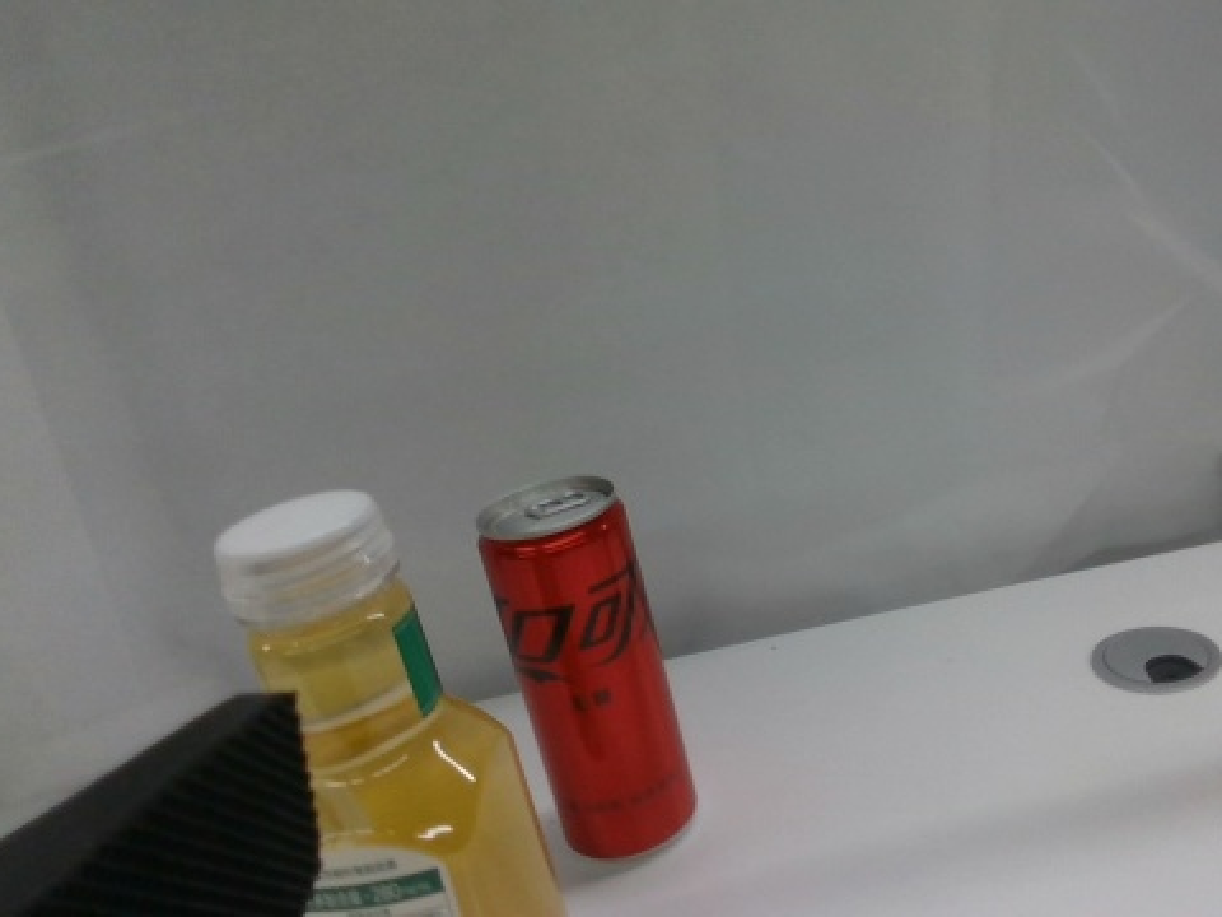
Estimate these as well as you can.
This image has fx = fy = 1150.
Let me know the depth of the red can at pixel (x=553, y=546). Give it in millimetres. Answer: 414 mm
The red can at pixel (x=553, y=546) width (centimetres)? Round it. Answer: 5 cm
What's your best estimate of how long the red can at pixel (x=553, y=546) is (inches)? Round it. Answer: 6 in
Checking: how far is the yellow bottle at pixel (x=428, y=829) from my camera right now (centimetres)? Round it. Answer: 29 cm
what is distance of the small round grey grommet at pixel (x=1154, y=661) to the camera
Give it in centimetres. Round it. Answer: 53 cm
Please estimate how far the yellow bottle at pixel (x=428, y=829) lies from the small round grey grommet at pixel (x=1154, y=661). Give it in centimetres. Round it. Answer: 37 cm
